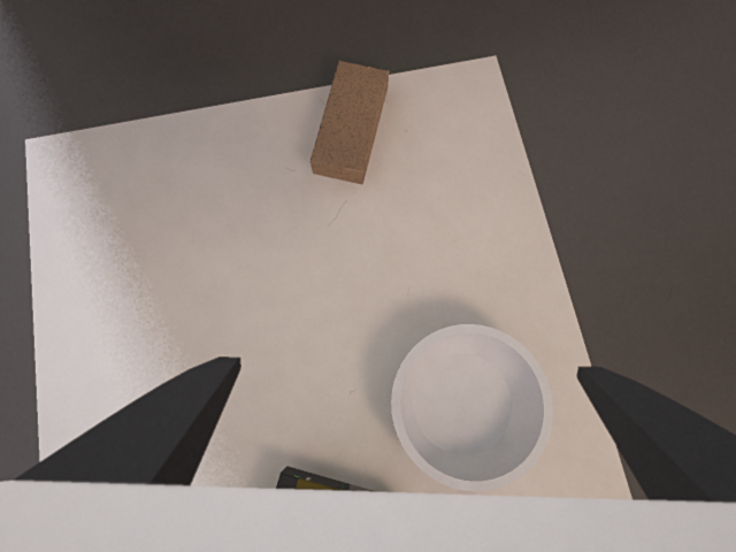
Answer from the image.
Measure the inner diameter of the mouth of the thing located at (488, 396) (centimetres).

8

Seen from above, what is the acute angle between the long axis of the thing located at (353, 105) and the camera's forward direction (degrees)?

13

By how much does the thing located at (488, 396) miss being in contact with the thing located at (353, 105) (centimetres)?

11

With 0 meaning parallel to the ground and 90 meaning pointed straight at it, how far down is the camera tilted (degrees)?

77

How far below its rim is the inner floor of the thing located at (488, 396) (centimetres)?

3

